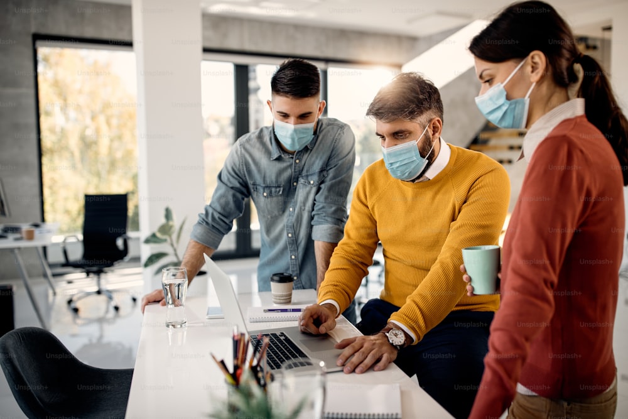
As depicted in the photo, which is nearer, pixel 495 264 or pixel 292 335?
pixel 495 264

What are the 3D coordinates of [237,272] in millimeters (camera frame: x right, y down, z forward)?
(-967, 789, 6555)

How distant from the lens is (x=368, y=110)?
5.89 ft

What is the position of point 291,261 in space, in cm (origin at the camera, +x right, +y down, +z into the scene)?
(-10, 22, 226)

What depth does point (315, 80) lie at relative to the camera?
2.06m

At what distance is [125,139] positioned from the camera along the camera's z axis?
6.66 meters

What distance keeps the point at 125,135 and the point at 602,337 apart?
21.1 feet

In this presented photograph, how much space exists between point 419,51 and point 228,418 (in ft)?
26.5

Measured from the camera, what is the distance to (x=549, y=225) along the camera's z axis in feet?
3.18

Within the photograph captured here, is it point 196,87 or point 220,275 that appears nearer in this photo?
point 220,275

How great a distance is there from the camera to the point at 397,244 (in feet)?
5.96

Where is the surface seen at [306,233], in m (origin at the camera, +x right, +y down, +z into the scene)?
(-0.03, 0.10, 2.24)

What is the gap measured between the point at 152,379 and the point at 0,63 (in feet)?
18.8

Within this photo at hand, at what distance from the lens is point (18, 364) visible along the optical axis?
1510mm

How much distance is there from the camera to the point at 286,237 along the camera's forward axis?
89.0 inches

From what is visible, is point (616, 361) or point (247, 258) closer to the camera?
point (616, 361)

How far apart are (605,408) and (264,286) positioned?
1490mm

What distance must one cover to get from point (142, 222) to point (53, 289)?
5.25 feet

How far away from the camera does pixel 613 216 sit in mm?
1040

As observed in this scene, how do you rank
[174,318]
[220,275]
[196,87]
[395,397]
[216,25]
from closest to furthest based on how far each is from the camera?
[395,397] → [220,275] → [174,318] → [196,87] → [216,25]

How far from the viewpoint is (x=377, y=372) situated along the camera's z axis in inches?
52.2

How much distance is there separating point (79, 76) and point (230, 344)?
18.9 ft

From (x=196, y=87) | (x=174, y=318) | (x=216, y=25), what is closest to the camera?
(x=174, y=318)
